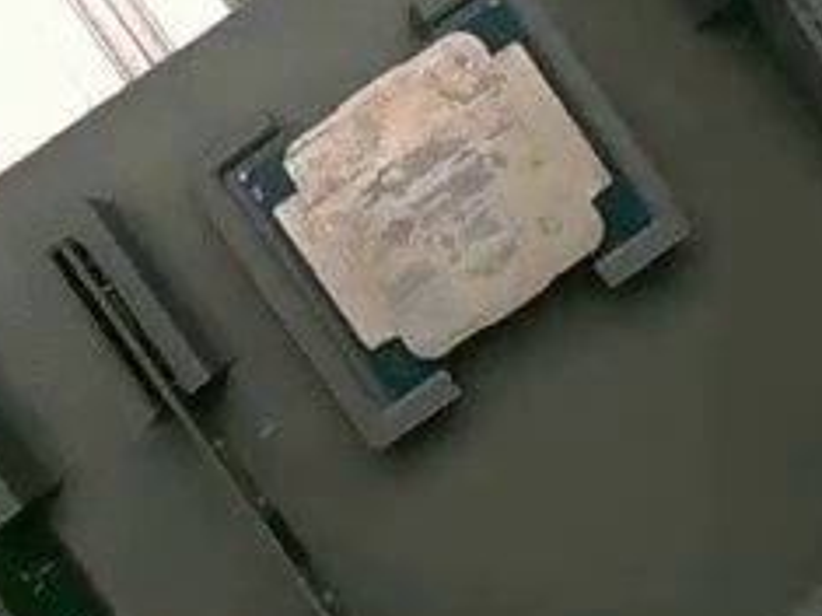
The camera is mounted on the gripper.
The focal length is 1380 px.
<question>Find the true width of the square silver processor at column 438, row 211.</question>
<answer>approx. 4.9cm</answer>
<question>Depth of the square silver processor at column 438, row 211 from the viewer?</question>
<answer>approx. 22.4cm</answer>
